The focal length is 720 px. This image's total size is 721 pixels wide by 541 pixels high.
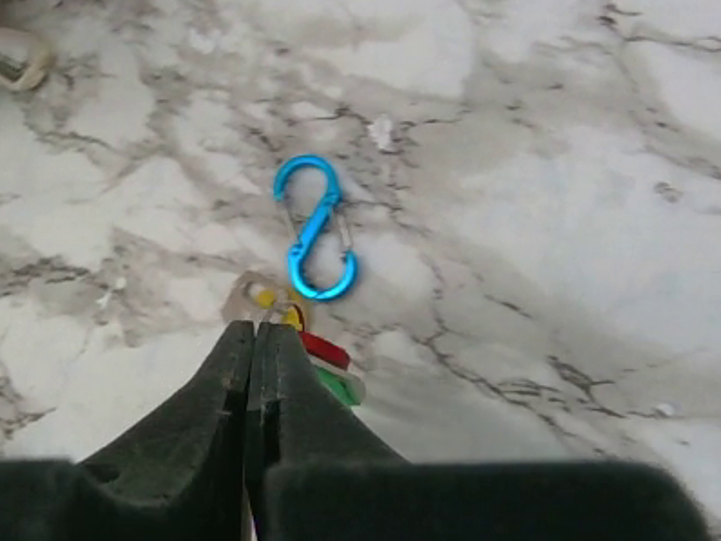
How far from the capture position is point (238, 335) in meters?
0.133

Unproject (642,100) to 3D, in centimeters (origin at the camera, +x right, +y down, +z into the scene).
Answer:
(8.6, -5.2, 22.5)

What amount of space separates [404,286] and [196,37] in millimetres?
133

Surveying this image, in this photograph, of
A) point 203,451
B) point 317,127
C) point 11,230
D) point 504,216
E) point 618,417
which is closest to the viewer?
point 203,451

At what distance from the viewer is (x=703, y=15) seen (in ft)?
0.741

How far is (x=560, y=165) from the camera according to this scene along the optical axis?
8.93 inches

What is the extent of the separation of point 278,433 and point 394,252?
0.151 meters

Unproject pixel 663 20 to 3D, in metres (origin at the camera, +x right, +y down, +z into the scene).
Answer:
(0.094, -0.078, 0.228)

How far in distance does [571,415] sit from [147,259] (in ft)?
0.502

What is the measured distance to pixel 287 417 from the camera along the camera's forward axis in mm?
93

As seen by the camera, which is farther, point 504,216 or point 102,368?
point 102,368

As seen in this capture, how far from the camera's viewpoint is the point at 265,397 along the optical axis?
10.1 centimetres

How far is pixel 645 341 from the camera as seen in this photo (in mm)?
210

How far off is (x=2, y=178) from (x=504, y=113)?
203 millimetres

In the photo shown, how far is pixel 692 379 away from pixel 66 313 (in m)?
0.211

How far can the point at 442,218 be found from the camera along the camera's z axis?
0.233 metres

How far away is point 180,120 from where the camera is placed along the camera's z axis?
0.878 feet

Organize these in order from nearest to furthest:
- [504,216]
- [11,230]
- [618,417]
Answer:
[618,417] → [504,216] → [11,230]

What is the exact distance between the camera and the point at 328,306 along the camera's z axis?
0.236m

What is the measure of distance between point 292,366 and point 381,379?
0.115 meters

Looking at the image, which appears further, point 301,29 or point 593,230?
point 301,29

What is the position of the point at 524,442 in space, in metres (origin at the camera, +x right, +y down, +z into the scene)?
(0.047, 0.049, 0.212)

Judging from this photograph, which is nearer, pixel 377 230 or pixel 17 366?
pixel 377 230
